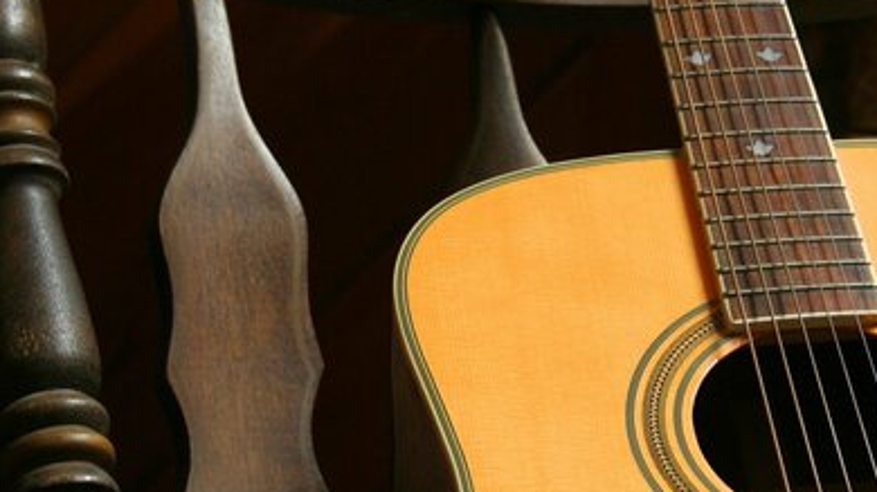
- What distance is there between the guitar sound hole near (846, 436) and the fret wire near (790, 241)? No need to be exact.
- They're about 8 centimeters apart.
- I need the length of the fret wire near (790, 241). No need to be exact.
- 5 centimeters or so.
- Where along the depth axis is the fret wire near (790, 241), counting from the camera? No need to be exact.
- It's roughly 104 centimeters from the lens.
